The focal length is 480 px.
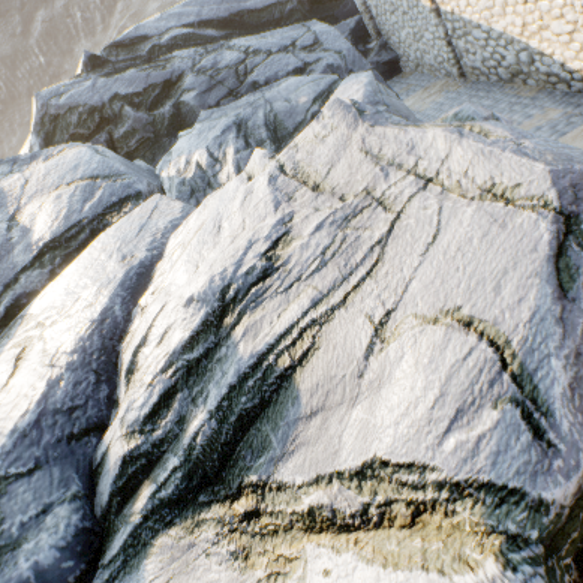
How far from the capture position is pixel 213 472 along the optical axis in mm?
3739

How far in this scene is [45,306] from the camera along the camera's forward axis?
7.05 metres

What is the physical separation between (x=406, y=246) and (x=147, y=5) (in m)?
80.8

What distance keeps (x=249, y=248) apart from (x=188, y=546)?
2.51 m

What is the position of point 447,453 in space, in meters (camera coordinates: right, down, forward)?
(0.77, 0.82, 2.53)

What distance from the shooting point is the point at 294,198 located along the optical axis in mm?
4681

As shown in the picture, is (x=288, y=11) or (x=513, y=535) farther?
(x=288, y=11)

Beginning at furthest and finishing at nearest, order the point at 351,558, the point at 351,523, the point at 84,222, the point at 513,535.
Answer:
the point at 84,222, the point at 351,523, the point at 351,558, the point at 513,535

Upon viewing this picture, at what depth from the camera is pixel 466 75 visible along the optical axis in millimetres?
14563

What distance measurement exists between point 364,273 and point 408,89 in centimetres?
1557

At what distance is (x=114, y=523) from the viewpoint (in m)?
3.97

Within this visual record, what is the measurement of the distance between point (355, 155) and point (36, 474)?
425cm

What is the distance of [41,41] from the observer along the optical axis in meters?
74.0

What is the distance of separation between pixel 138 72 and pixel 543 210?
17.7 m

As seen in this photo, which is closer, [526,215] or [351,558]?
[351,558]

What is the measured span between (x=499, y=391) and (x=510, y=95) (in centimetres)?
1162

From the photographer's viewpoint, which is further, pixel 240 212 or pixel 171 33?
pixel 171 33

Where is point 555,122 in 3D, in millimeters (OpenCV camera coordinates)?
(4959, -3225, 10004)

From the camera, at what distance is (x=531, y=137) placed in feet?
12.0

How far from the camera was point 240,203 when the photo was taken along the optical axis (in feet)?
17.0

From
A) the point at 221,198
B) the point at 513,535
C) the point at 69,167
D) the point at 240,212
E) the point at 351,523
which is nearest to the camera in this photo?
the point at 513,535

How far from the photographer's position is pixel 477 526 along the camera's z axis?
7.68 feet

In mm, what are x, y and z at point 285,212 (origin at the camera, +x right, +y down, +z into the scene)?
(-80, -744, 4571)
